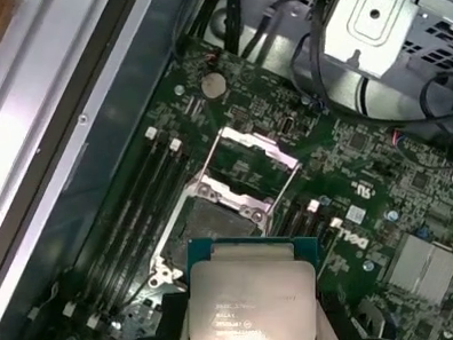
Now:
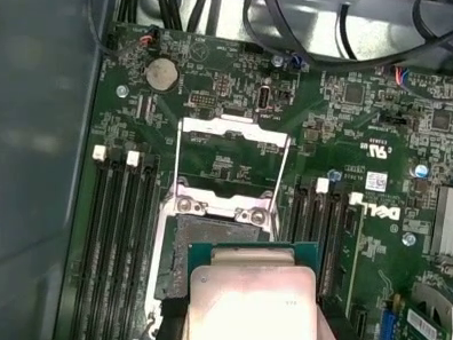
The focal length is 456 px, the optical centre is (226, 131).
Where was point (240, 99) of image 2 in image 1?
[268, 121]
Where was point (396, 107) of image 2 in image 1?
[387, 161]
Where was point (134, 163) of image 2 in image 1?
[175, 148]
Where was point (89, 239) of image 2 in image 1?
[123, 197]
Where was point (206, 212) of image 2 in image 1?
[218, 201]
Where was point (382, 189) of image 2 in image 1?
[359, 221]
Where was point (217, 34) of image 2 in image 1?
[264, 66]
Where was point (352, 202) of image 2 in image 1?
[333, 224]
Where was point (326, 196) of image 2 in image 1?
[314, 214]
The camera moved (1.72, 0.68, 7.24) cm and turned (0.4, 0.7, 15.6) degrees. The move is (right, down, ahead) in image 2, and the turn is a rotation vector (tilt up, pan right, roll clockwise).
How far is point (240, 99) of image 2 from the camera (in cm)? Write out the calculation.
Match in image 1: (268, 121)
Lens distortion: small
Without the rotation = (268, 121) rotated by (-0.4, -0.7, -15.6) degrees = (259, 114)
Parallax in x = 259 - 240 = 19 px
Pixels from centre = 259 - 226 = 33 px
Depth = (focal length · move right - pixels from centre · move ahead) / parallax = (456 · 1.72 - 33 · 7.24) / 19 = (784.32 - 238.92) / 19 = 545.4 / 19 = 28.7 cm
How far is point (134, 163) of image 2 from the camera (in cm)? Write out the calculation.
Match in image 1: (175, 148)
Lens distortion: small
Without the rotation = (175, 148) rotated by (-0.4, -0.7, -15.6) degrees = (176, 165)
Parallax in x = 176 - 134 = 42 px
Pixels from centre = 176 - 226 = -50 px
Depth = (focal length · move right - pixels from centre · move ahead) / parallax = (456 · 1.72 - (-50) · 7.24) / 42 = (784.32 - (-362)) / 42 = 1146.32 / 42 = 27.3 cm
